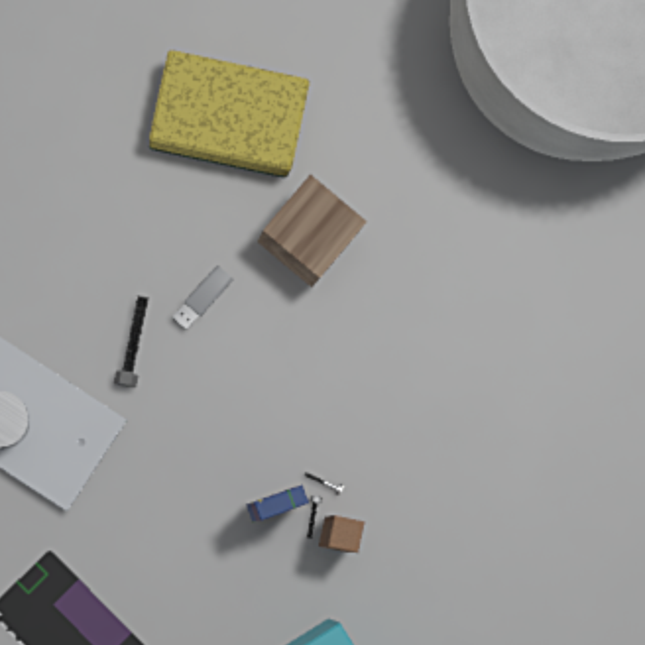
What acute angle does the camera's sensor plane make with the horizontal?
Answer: 9°
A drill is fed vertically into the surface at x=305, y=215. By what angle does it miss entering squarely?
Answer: 0°
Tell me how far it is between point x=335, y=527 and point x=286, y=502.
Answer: 4 cm
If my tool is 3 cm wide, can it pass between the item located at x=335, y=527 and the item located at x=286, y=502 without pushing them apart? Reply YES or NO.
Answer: NO
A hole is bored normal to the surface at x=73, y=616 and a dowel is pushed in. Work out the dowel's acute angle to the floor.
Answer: 90°
